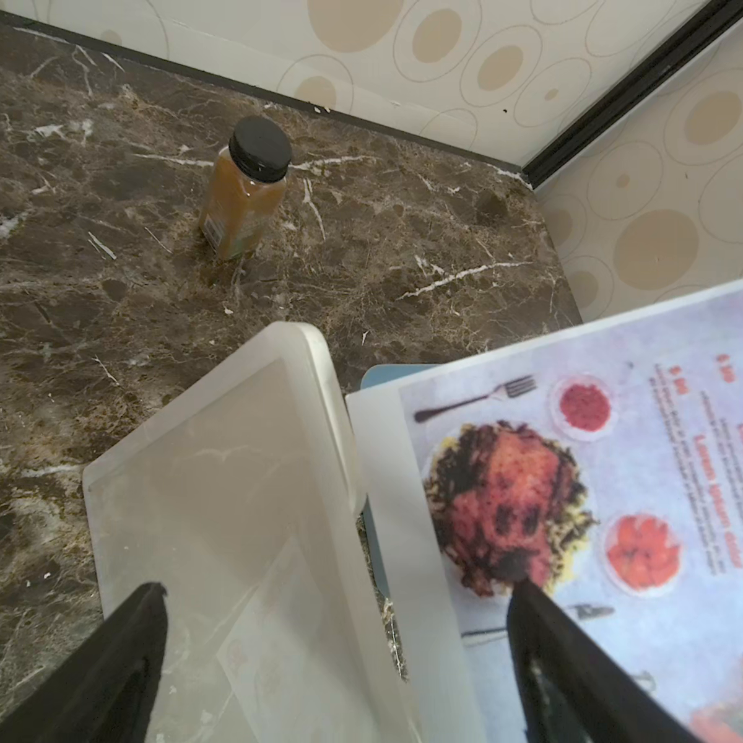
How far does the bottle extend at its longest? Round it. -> Tip to tip, the bottle measures about 4 in.
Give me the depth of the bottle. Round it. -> The distance between the lens and the bottle is 12 in.
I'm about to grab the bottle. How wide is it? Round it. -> The physical width of the bottle comes out to 2 in.
